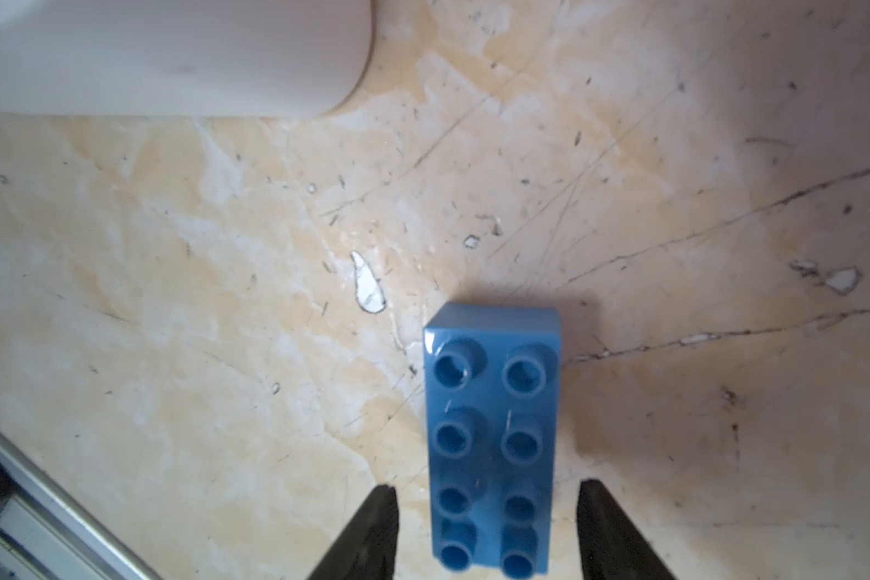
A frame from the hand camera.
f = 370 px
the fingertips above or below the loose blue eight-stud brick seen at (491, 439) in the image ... Below.
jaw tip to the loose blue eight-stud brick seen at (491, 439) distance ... 2.2 cm.
